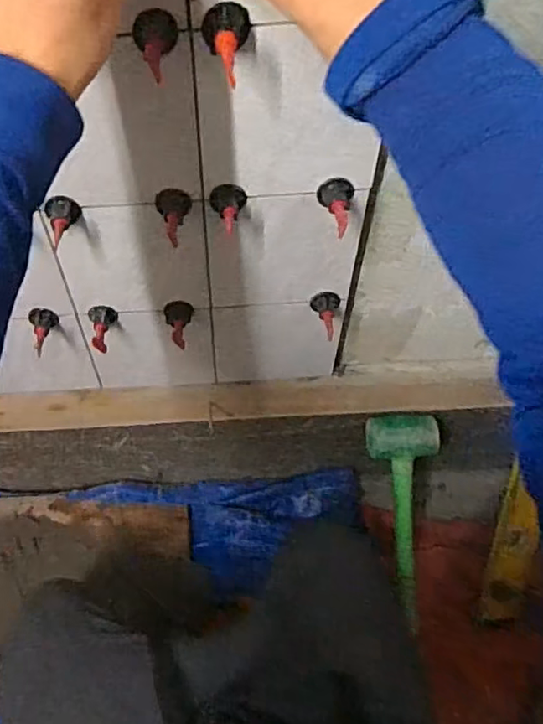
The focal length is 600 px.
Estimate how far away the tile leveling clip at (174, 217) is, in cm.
52.9
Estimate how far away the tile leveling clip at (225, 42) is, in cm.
41.5
